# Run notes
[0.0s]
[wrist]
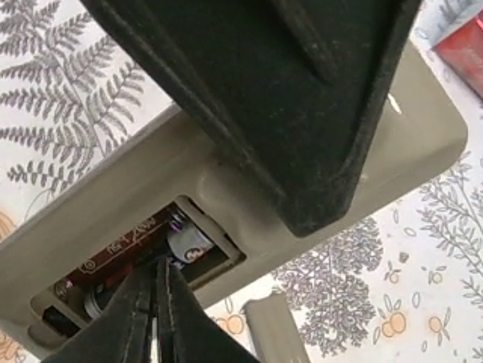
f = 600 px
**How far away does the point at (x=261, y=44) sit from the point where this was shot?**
10.6 centimetres

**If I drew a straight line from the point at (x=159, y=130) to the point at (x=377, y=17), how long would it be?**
5.2 centimetres

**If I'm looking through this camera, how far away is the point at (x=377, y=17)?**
10.5 centimetres

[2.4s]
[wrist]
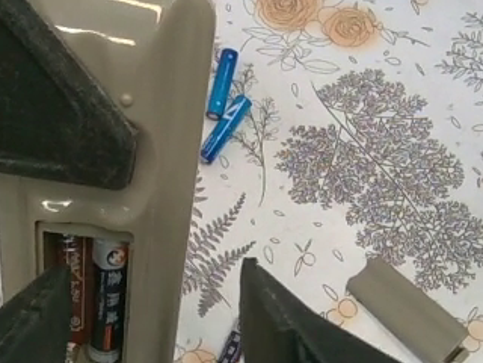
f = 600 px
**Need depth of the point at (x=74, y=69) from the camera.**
11.1 centimetres

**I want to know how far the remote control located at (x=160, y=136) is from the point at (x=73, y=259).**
4.4 centimetres

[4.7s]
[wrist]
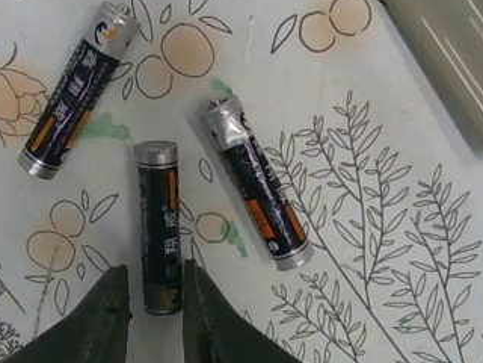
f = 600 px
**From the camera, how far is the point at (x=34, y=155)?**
13.1 centimetres

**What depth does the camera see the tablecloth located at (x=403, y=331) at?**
15.7 centimetres

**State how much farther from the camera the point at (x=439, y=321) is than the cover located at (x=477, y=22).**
2.2 centimetres

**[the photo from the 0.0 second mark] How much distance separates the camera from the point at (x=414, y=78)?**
12.8 centimetres

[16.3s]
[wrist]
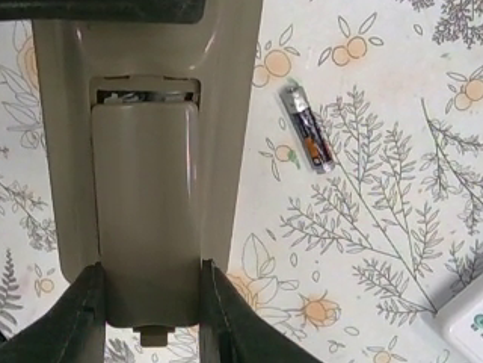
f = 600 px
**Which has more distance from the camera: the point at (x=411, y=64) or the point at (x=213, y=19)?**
the point at (x=411, y=64)

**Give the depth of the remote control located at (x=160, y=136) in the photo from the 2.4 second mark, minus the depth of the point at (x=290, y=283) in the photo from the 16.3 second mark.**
-18.9 centimetres

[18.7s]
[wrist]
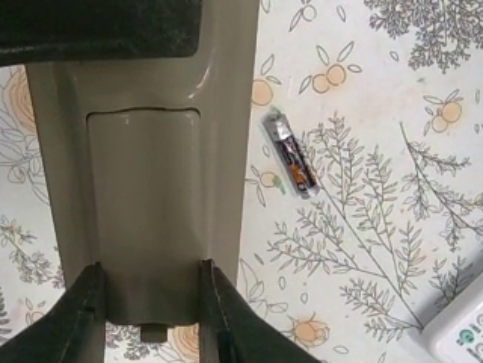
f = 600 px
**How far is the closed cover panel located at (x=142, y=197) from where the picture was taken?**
13.4 centimetres

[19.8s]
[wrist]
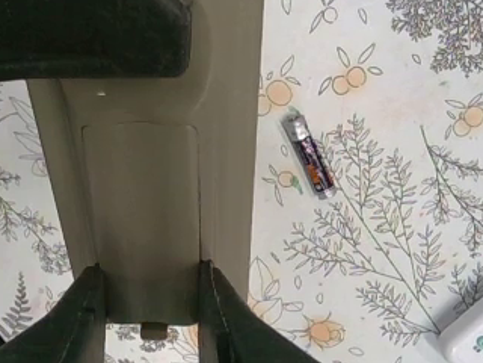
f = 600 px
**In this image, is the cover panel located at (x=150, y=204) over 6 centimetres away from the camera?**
yes

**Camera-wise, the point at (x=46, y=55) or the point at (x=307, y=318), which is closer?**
the point at (x=46, y=55)

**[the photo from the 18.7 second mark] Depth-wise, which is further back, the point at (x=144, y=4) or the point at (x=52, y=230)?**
the point at (x=52, y=230)

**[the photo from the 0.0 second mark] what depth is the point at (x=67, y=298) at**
15.3 centimetres

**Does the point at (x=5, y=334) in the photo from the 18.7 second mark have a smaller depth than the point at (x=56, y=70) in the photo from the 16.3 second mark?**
no

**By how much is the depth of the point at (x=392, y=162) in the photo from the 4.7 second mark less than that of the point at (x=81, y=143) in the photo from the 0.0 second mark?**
15.2 centimetres

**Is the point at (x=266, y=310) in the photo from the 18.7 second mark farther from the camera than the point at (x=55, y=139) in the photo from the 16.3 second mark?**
yes

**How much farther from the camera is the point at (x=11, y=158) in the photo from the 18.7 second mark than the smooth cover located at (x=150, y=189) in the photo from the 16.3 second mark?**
13.9 centimetres

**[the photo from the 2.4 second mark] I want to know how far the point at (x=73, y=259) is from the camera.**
14.6 centimetres

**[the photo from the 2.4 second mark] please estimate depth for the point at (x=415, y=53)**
35.3 centimetres

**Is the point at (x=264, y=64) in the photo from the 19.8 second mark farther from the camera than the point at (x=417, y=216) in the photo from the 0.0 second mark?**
no

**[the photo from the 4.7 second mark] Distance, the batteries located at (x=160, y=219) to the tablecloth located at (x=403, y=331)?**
7.0 centimetres

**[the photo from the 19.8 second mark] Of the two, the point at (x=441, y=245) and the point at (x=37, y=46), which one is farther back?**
the point at (x=441, y=245)

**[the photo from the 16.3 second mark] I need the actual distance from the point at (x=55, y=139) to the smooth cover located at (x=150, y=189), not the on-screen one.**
2.5 centimetres

